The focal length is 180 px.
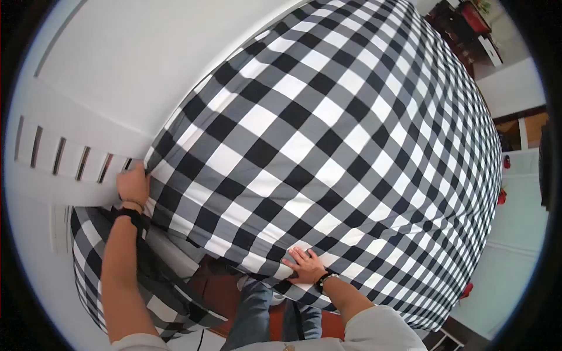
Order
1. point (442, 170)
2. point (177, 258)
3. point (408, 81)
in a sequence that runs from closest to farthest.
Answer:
point (177, 258) → point (408, 81) → point (442, 170)

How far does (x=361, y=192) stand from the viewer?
468 mm

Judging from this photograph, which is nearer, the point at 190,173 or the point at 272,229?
the point at 190,173

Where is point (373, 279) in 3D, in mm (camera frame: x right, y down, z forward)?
(347, 419, 502)

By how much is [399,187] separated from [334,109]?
328mm

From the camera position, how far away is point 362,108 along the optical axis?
1.393ft

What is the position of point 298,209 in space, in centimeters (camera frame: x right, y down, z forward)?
(5.1, 11.7, 47.5)

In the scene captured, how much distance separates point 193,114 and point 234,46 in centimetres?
24.3

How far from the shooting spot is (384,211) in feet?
1.598

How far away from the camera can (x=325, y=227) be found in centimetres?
49.9

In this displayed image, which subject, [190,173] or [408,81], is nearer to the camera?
[190,173]

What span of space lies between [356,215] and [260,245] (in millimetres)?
296

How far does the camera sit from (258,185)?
1.429ft

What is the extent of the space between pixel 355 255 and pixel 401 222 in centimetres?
19.7

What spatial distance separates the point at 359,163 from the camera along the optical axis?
0.456 meters

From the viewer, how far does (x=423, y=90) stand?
1.521 ft

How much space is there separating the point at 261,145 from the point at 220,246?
29.8 cm

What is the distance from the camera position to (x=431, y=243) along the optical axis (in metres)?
0.506

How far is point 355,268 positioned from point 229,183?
0.499 metres

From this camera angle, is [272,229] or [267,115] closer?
[267,115]

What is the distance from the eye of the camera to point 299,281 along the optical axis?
1.718ft

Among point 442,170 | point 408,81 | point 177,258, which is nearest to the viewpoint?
point 177,258

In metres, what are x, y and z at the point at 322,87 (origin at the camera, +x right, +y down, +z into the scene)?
(0.108, -0.198, 0.415)
